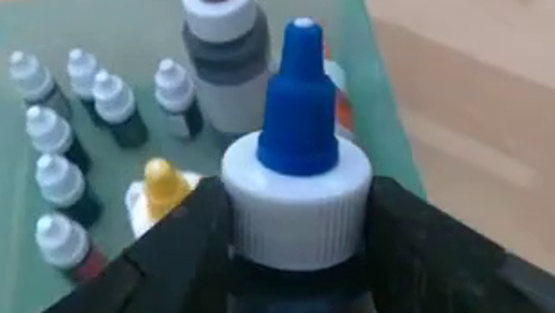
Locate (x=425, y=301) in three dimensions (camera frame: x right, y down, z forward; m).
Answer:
(0.018, 0.018, 0.074)

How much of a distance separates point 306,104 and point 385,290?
0.101ft

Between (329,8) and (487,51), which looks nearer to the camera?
(329,8)

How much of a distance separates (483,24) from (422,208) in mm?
263

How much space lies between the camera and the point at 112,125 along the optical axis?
0.910 ft

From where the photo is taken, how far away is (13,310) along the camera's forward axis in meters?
0.252

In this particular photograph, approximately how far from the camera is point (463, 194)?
0.880 ft

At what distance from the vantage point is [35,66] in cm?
27.2

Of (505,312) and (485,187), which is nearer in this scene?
(505,312)

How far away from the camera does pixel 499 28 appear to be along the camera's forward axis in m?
0.317

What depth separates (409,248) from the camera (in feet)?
0.259

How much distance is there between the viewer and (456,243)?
7.5 cm

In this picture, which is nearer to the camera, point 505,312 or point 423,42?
point 505,312

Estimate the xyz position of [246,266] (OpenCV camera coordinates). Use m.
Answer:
(-0.005, 0.018, 0.095)

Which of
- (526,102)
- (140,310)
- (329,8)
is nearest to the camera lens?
(140,310)

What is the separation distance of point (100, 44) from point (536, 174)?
215 mm

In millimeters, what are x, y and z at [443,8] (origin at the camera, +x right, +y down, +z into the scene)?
(94, -84, 328)

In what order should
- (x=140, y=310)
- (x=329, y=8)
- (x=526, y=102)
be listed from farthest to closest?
(x=526, y=102), (x=329, y=8), (x=140, y=310)

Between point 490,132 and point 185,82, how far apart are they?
14.8cm

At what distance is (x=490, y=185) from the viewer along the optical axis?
0.269 metres

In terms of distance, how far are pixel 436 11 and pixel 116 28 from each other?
0.578ft

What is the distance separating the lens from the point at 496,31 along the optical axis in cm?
31.6

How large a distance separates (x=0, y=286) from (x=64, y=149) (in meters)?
0.066
